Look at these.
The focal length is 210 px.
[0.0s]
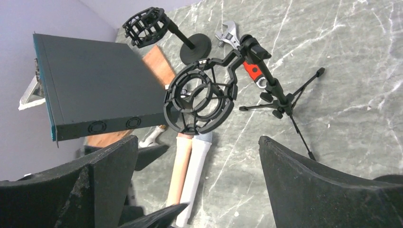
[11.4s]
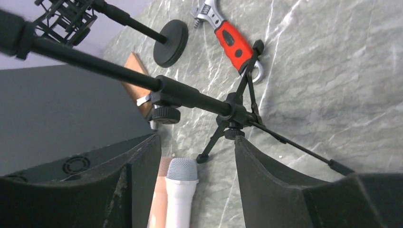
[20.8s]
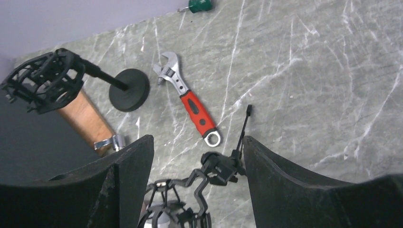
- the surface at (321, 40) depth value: 0.396 meters
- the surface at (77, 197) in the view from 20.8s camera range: 0.063 meters
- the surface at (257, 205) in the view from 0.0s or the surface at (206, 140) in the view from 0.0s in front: the surface at (257, 205) in the view from 0.0s
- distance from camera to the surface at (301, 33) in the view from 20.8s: 0.412 meters
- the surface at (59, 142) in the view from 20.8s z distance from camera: 0.440 meters
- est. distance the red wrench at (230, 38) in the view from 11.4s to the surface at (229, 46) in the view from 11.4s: 0.013 meters
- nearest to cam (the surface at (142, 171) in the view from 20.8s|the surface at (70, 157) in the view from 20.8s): the surface at (142, 171) in the view from 20.8s
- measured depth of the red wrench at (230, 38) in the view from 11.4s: 0.318 meters
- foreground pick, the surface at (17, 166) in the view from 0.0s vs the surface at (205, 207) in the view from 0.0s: the surface at (205, 207) in the view from 0.0s
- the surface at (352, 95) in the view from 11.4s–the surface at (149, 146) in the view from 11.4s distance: 0.202 meters
